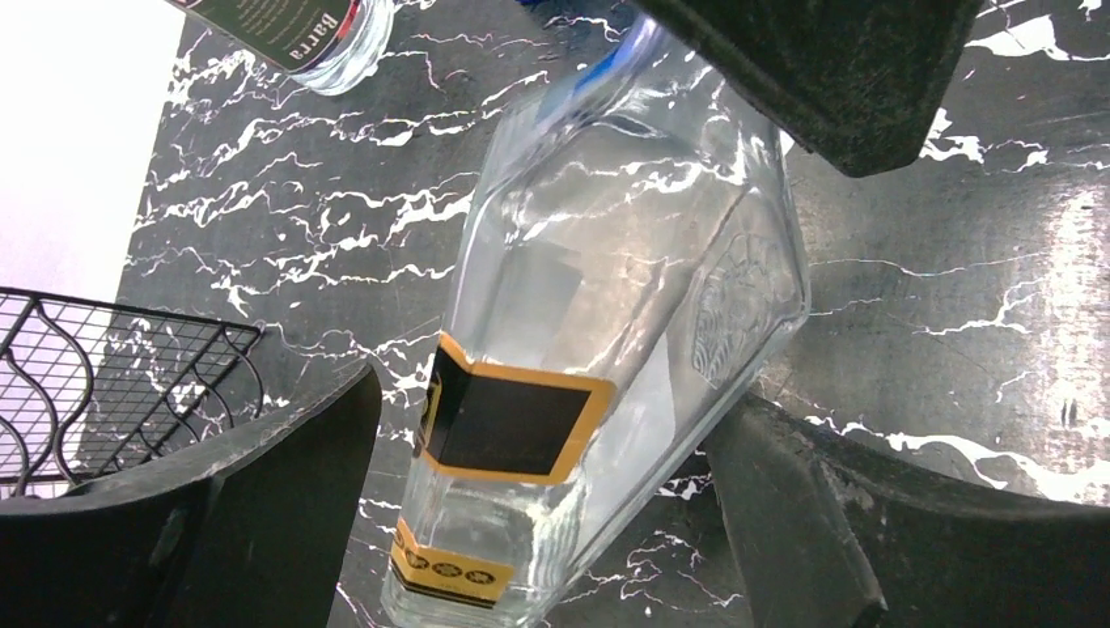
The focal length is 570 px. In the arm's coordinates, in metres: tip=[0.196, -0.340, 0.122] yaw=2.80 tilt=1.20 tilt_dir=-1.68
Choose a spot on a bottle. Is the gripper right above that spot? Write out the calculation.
Bottle: pixel (630, 300)
Spot straight below the gripper: (667, 417)
Offset right in the image ≈ 0.042 m, after correcting for the viewing angle (in raw pixels, the point is left of the landing spot)
Offset up in the image ≈ 0.008 m
Image right, in the arm's axes = (cos(yaw), sin(yaw)) = (cos(2.80), sin(2.80)) = (-0.942, 0.335)
Image up, in the arm's axes = (-sin(yaw), cos(yaw)) = (-0.335, -0.942)
Move = offset right · image right + offset up · image up = 0.042 · (-0.942, 0.335) + 0.008 · (-0.335, -0.942) = (-0.042, 0.007) m
Target = tip + move = (0.196, -0.340) + (-0.042, 0.007) = (0.154, -0.333) m
Distance to move = √((-0.042)² + 0.007²) = 0.043 m
Lined up (within 0.02 m)? 0.043 ≥ 0.02, so no
